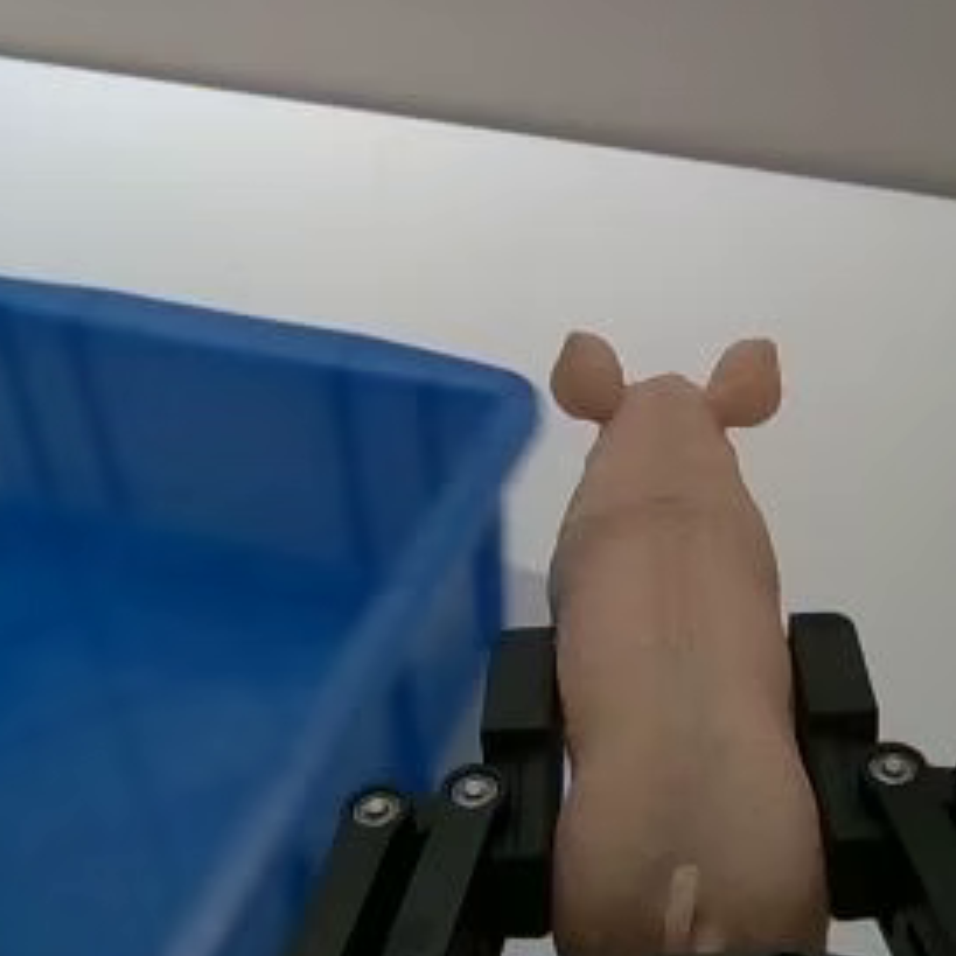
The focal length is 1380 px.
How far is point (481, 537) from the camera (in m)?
0.31
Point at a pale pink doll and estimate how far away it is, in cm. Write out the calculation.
Position in the image: (670, 590)
Edge pixels: (558, 647), (786, 647)
Size in the image = 786 - 558 = 228 px
Actual size ~ 2.7 cm
Depth = focal length * actual size / size in the image = 1380 * 2.7 / 228 = 16.3 cm
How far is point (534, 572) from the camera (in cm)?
37.2
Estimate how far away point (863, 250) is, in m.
0.51
